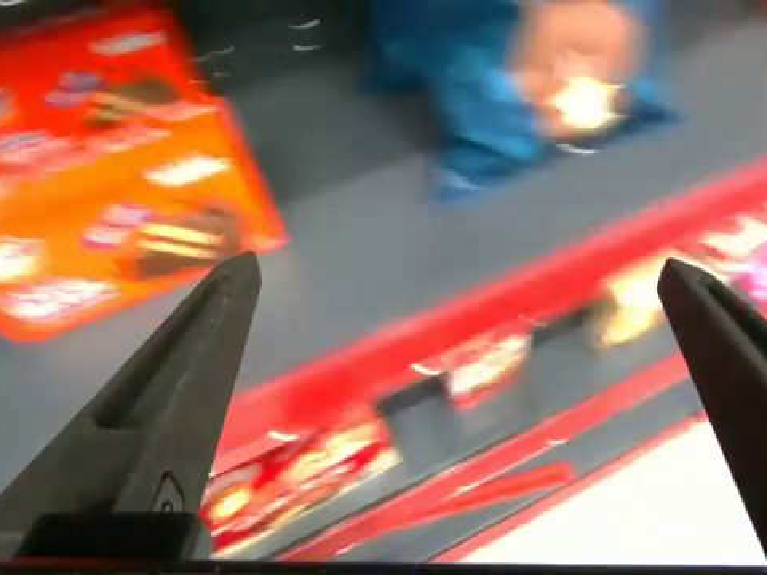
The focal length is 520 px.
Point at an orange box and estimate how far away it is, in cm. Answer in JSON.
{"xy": [77, 176], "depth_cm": 29.1}
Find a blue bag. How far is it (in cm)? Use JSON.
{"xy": [508, 80], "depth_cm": 34.1}
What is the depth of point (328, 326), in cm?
34.4
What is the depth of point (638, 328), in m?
0.76
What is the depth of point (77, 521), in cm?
6.0
